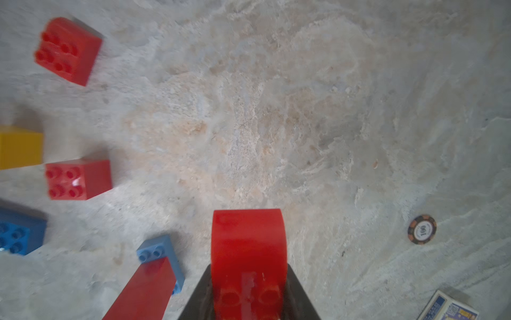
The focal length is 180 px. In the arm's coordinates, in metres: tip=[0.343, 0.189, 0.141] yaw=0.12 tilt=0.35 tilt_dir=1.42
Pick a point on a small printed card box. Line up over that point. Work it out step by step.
Small printed card box: at (448, 307)
Going straight down, the gripper lands at: (239, 198)
Error right in the picture ≈ 0.303 m
Error up in the picture ≈ -0.155 m
Picture right, in the arm's axes = (cos(yaw), sin(yaw)) = (cos(0.12), sin(0.12)) = (0.993, 0.120)
Picture up, in the arm's axes = (-sin(yaw), cos(yaw)) = (-0.120, 0.993)
Move = error right × picture right + error up × picture up = 0.303 × (0.993, 0.120) + (-0.155) × (-0.120, 0.993) = (0.319, -0.118) m
Goal = tip + move = (0.343, 0.189) + (0.319, -0.118) = (0.662, 0.071) m
Distance to move = √(0.319² + (-0.118)²) = 0.340 m
Lined up before the move (within 0.02 m)? 0.340 ≥ 0.02, so no
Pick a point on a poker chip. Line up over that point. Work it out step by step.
Poker chip: at (421, 229)
Going straight down, the gripper lands at: (239, 198)
Error right in the picture ≈ 0.258 m
Error up in the picture ≈ -0.048 m
Picture right, in the arm's axes = (cos(yaw), sin(yaw)) = (cos(0.12), sin(0.12)) = (0.993, 0.120)
Picture up, in the arm's axes = (-sin(yaw), cos(yaw)) = (-0.120, 0.993)
Move = error right × picture right + error up × picture up = 0.258 × (0.993, 0.120) + (-0.048) × (-0.120, 0.993) = (0.262, -0.017) m
Goal = tip + move = (0.343, 0.189) + (0.262, -0.017) = (0.605, 0.172) m
Distance to move = √(0.262² + (-0.017)²) = 0.263 m
Lined up before the move (within 0.02 m)? 0.263 ≥ 0.02, so no
